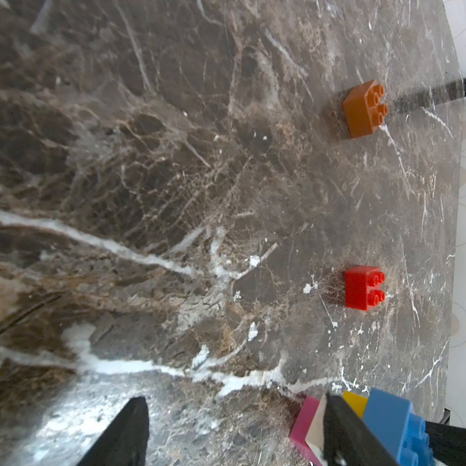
Ignoring sideways offset, the small orange studded plastic brick @ (364, 109) is ahead of the fingertips along the tool axis by two hundred millimetres.
To face the small orange studded plastic brick @ (364, 109) head-on, the hand should translate one hundred seven millimetres to the right and seventy-six millimetres up.
